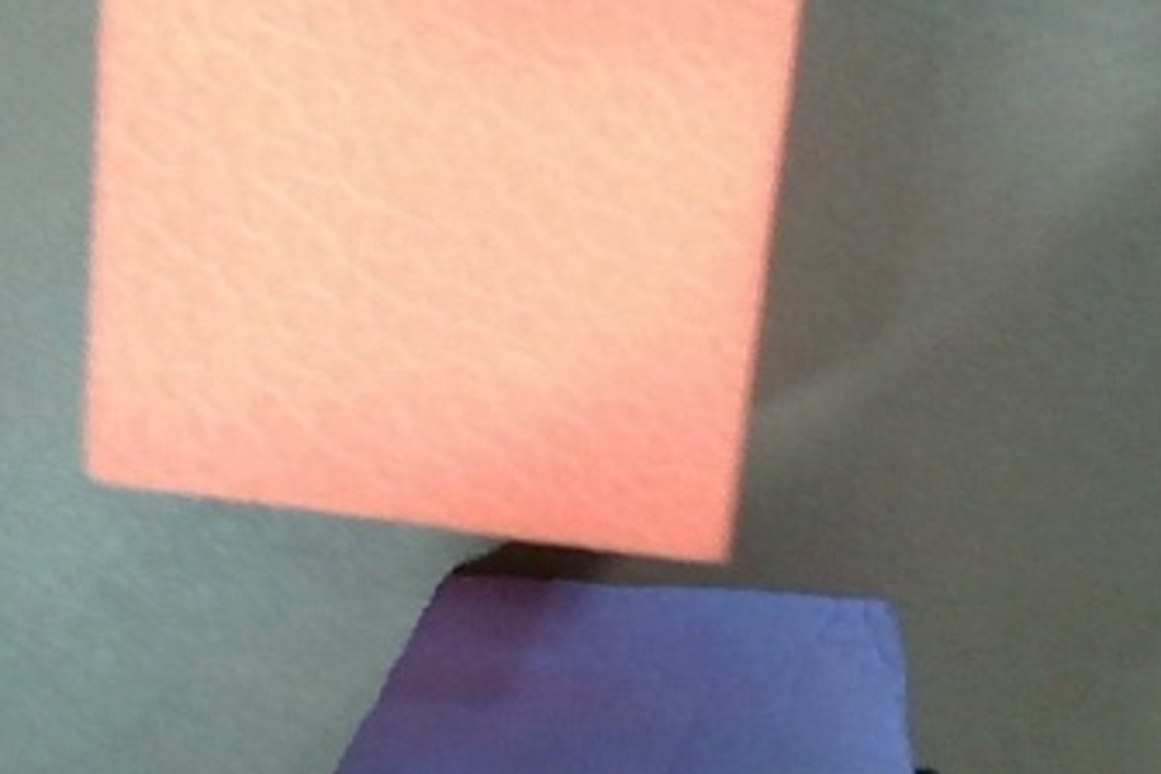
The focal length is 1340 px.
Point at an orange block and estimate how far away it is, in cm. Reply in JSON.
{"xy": [447, 95], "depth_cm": 11.5}
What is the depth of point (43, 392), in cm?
18.6
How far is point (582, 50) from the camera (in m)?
0.11
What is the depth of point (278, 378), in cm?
12.0
